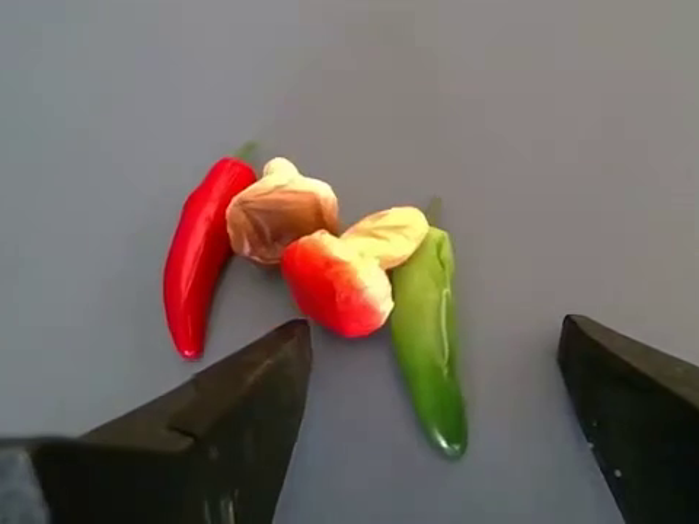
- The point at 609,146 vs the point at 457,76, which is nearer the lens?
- That would be the point at 609,146.
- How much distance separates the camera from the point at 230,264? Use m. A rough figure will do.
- Maybe 0.13 metres.
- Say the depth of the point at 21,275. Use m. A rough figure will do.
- I'd estimate 0.14 metres.
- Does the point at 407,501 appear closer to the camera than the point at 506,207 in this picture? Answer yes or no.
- yes
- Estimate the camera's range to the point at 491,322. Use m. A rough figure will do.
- Somewhere near 0.11 metres.
